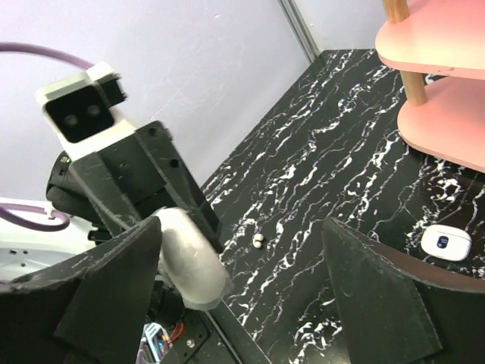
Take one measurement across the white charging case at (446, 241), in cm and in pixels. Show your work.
Physical size ~ 4.4 cm
Edges: (442, 258), (450, 227)
Size in pixels = sqrt((450 - 442)**2 + (258 - 227)**2) = 32 px
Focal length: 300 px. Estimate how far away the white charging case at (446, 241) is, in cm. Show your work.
Distance from the camera = focal length * physical size / size in pixels = 300 * 4.4 / 32 = 41.2 cm
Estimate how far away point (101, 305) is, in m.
0.087
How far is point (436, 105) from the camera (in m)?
0.517
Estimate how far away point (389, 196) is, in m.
0.497
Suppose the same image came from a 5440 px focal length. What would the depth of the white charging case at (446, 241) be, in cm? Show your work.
Distance from the camera = focal length * physical size / size in pixels = 5440 * 4.4 / 32 = 748.0 cm
